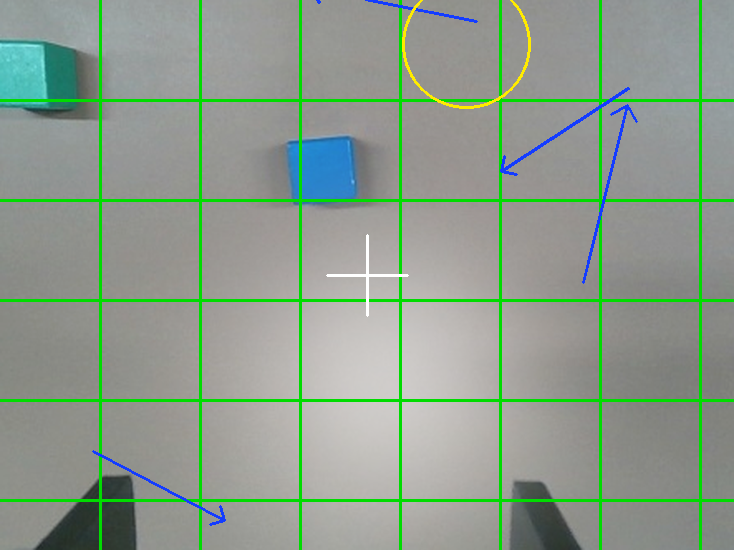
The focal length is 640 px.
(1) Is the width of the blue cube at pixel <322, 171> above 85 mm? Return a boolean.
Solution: False
